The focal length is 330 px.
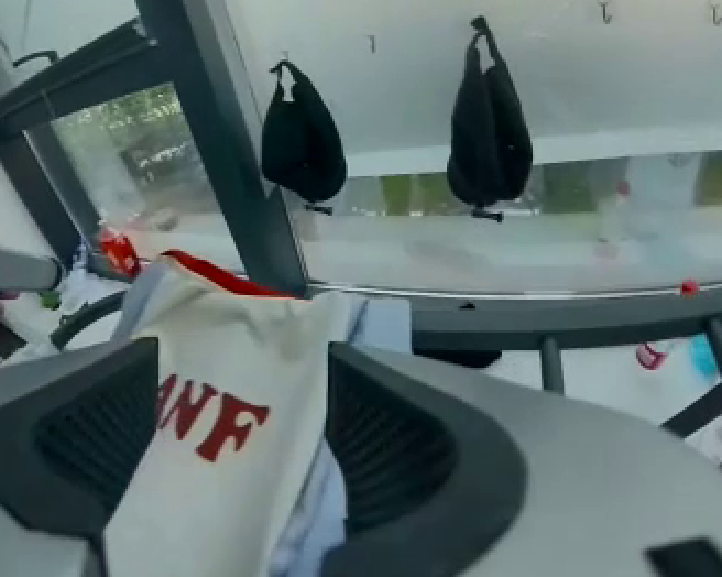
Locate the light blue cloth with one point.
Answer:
(304, 523)

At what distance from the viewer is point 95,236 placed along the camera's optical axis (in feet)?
3.21

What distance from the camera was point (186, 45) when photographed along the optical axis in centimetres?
35.2

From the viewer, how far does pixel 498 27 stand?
0.39m

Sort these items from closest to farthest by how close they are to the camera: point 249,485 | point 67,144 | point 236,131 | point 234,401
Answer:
point 249,485
point 234,401
point 236,131
point 67,144

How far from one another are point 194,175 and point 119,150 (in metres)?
0.27

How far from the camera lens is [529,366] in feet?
2.38

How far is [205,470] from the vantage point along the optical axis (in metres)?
0.19

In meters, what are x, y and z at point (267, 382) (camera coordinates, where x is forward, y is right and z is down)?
(0.225, -0.059, 0.065)

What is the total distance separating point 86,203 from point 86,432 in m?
1.27

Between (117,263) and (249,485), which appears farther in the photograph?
(117,263)

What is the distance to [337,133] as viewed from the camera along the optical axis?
53.6cm

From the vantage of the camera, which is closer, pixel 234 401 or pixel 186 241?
pixel 234 401

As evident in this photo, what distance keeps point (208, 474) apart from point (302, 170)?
0.49m

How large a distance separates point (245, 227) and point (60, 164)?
852mm

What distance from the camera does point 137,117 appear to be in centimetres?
57.8

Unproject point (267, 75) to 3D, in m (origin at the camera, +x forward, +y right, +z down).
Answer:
(0.473, -0.143, -0.358)

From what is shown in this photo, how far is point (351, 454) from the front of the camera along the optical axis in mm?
104

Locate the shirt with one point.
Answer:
(199, 509)
